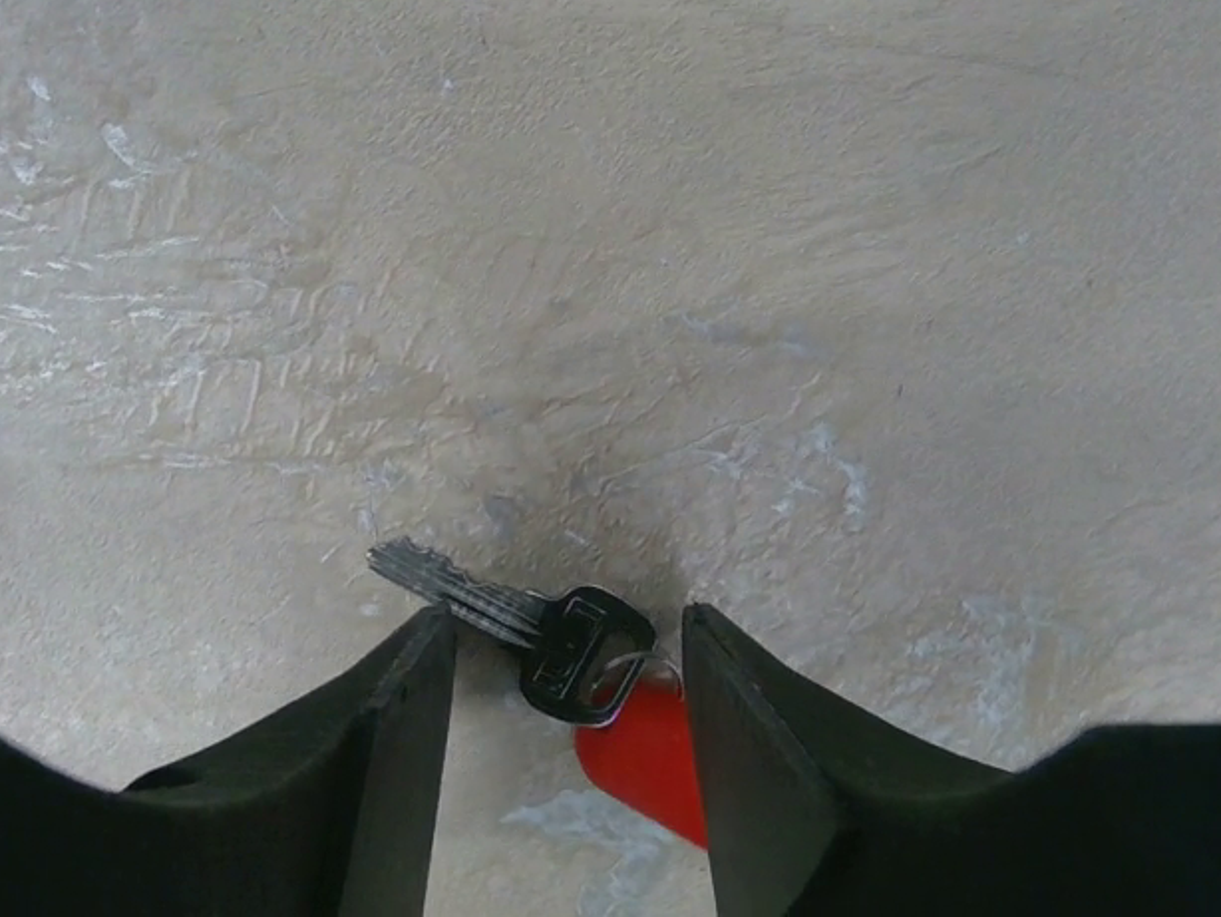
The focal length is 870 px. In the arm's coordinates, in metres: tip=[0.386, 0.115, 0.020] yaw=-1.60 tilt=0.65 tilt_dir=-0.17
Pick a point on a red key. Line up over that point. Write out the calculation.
Red key: pixel (631, 752)
Where the gripper would land: (568, 597)
Gap right in the picture ~ 0.010 m
Gap up in the picture ~ -0.027 m
Picture right, in the arm's axes = (cos(yaw), sin(yaw)) = (cos(-1.60), sin(-1.60)) = (-0.029, -1.000)
Picture up, in the arm's axes = (-sin(yaw), cos(yaw)) = (1.000, -0.029)
Move = gap right * picture right + gap up * picture up = 0.010 * (-0.029, -1.000) + (-0.027) * (1.000, -0.029) = (-0.027, -0.009) m
New position = tip + move = (0.386, 0.115) + (-0.027, -0.009) = (0.359, 0.106) m
Length of the move = sqrt((-0.027)**2 + (-0.009)**2) = 0.028 m
Lined up to begin with (within 0.02 m)? 0.028 >= 0.02, so no
